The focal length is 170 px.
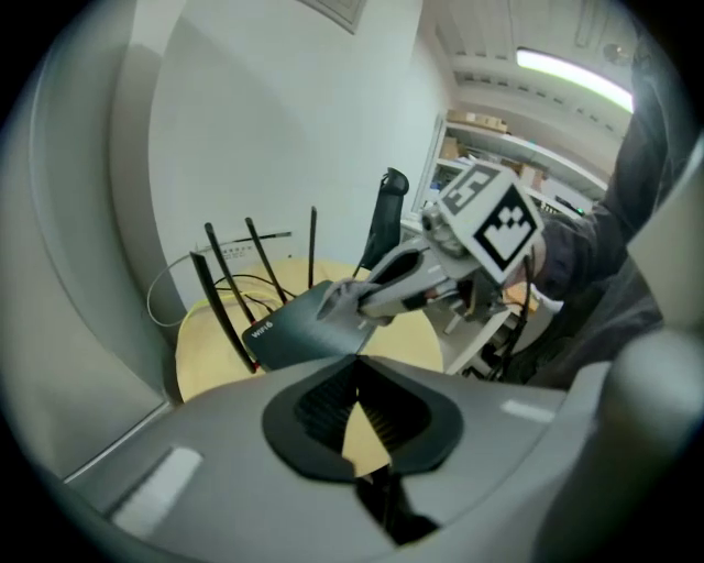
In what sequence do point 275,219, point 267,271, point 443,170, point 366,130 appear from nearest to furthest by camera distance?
1. point 267,271
2. point 275,219
3. point 366,130
4. point 443,170

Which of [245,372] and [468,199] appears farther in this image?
[245,372]

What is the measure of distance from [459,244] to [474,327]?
206.2 centimetres

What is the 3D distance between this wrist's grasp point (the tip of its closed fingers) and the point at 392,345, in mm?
264

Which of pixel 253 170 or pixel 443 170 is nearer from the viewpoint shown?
pixel 253 170

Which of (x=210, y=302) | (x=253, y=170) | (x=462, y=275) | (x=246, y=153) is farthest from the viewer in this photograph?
(x=253, y=170)

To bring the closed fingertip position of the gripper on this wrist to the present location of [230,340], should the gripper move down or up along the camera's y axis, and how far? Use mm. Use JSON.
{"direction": "down", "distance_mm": 23}

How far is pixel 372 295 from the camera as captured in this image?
177 mm

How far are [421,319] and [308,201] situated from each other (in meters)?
0.548

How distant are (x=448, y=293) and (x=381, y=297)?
6.6cm

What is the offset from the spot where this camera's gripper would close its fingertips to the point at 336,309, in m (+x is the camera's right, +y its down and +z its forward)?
(-0.026, -0.023, 0.057)

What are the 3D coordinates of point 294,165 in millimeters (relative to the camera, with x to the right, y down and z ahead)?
(-190, -367, 454)

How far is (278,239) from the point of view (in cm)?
53.0

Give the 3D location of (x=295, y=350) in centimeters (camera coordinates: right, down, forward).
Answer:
(-9.3, 11.3, 24.6)

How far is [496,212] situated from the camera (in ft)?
0.288

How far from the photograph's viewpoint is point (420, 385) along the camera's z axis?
6.7cm

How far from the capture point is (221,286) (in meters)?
0.381

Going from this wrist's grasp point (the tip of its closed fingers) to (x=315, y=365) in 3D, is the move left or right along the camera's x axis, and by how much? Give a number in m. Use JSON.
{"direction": "left", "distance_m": 0.031}

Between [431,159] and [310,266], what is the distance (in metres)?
1.948

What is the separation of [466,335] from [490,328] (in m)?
0.980

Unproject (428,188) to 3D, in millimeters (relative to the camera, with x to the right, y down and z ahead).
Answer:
(835, -1022, 1632)

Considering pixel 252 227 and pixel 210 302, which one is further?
pixel 252 227

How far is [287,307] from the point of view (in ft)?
1.041

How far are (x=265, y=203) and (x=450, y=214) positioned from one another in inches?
20.38

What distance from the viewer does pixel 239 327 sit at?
0.300m

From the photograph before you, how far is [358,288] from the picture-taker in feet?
0.576

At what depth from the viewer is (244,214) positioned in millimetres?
422
